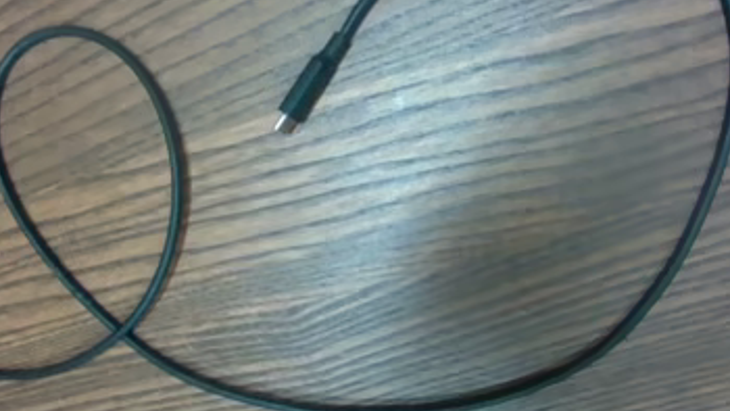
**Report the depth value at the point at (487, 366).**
24.9 centimetres

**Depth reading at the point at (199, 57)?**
25.7 centimetres

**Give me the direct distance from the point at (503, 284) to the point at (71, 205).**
17.4 centimetres

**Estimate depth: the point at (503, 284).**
24.6 centimetres

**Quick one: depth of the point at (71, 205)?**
27.0 centimetres

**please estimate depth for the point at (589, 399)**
24.4 centimetres

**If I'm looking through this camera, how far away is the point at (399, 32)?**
24.6 centimetres

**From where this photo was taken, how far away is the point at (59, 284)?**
27.3 centimetres

